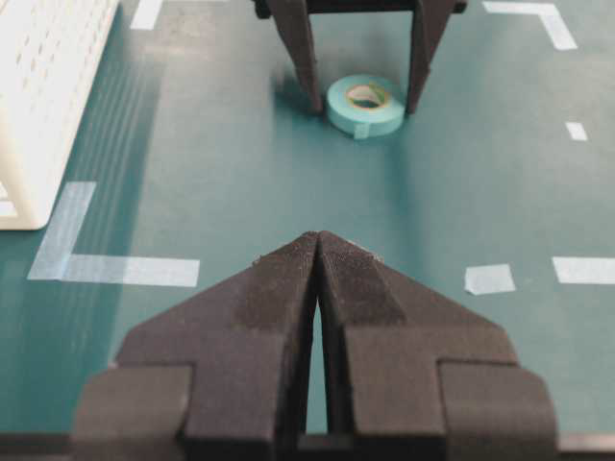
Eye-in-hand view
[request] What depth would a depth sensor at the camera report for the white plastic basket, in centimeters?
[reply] 33
